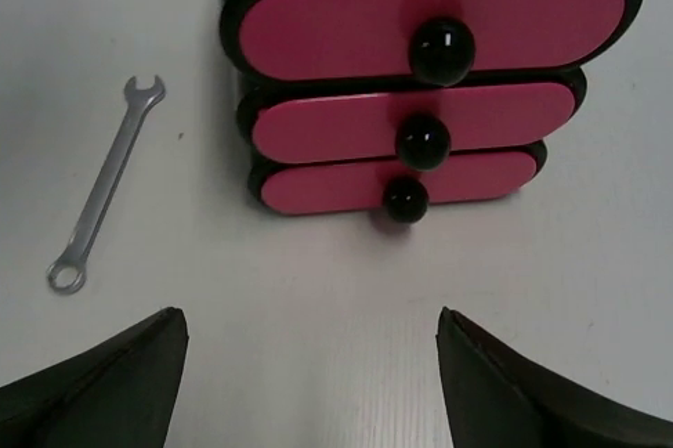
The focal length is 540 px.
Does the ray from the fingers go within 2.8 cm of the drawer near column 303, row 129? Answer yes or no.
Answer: no
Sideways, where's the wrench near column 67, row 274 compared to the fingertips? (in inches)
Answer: 7 in to the left, more or less.
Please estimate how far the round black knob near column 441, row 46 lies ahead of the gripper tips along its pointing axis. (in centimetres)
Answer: The round black knob near column 441, row 46 is 14 cm ahead.
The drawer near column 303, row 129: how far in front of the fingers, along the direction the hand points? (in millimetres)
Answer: The drawer near column 303, row 129: 157 mm.
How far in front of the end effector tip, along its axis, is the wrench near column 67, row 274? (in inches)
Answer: The wrench near column 67, row 274 is 5 in ahead.
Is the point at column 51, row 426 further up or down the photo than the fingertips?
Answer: In the photo, the point at column 51, row 426 appears further down.
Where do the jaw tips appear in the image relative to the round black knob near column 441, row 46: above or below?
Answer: The jaw tips appear below the round black knob near column 441, row 46 in the image.
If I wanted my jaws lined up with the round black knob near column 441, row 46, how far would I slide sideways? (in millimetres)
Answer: About 53 mm to the right.
